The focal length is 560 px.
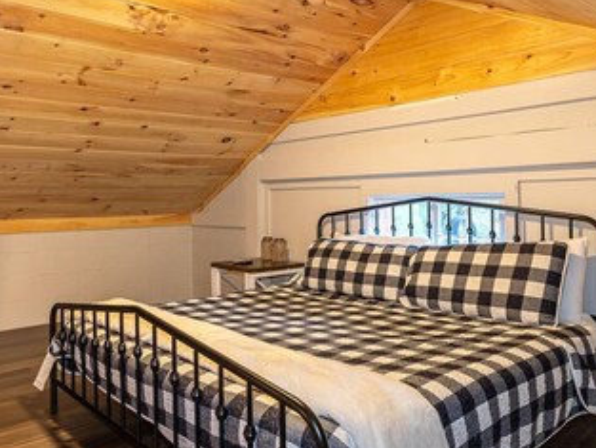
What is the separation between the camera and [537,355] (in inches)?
91.6

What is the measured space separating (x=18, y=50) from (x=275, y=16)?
4.59ft

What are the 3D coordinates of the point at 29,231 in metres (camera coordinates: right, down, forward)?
(-2.36, 0.06, 4.79)

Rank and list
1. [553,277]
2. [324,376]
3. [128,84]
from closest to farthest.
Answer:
[324,376], [553,277], [128,84]

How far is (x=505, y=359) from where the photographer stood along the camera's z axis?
221 centimetres

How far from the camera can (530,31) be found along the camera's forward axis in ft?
10.5

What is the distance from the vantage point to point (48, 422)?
113 inches

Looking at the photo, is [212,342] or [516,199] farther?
[516,199]

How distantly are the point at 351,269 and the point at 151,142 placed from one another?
1777 mm

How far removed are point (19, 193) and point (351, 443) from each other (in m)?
3.65

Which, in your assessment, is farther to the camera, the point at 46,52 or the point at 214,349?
the point at 46,52

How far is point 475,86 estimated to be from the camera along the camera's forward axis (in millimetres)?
3435

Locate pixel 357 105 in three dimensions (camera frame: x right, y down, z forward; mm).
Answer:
(415, -860, 4095)

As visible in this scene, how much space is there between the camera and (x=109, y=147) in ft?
13.0

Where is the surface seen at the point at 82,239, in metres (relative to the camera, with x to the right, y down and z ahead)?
(-2.02, 0.14, 5.13)

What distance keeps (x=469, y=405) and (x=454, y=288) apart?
1.12 metres

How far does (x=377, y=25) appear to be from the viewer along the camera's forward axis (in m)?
3.76

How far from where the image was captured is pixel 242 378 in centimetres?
170

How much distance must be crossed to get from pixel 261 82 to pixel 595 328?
8.08ft

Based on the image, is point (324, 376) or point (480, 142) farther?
point (480, 142)

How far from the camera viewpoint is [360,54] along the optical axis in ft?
13.2

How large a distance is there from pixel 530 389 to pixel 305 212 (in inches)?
104

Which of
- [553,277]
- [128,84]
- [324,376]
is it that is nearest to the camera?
[324,376]
